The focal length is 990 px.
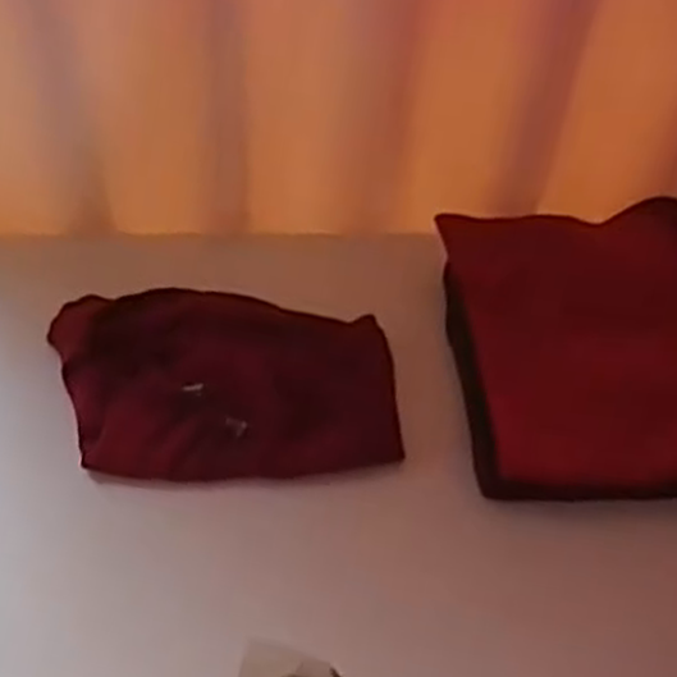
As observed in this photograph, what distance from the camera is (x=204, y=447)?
2.245 feet

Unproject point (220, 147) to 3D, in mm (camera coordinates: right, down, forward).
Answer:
(-93, -144, 778)

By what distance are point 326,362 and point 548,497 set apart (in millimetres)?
179

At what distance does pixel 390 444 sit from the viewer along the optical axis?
70.3 cm

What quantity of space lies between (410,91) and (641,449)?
301 mm

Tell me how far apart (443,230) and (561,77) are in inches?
5.17

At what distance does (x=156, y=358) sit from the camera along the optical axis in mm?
706

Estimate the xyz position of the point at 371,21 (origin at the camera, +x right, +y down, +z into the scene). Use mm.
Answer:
(19, -211, 711)

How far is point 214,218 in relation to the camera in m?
0.832

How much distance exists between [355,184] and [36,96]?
0.253 meters

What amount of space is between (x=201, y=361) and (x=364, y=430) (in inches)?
4.93

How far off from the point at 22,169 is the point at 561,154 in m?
0.411

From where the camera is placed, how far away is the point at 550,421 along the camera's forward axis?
2.286ft

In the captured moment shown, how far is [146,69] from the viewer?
72.0 centimetres

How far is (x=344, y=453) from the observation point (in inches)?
27.44

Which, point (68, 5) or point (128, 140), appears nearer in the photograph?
point (68, 5)

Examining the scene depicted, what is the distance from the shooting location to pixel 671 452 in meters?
0.683

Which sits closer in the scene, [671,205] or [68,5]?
[68,5]

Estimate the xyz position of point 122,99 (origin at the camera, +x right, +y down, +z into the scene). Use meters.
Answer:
(-0.160, -0.173, 0.735)

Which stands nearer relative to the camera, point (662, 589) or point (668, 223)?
point (662, 589)

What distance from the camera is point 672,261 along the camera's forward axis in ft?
2.401
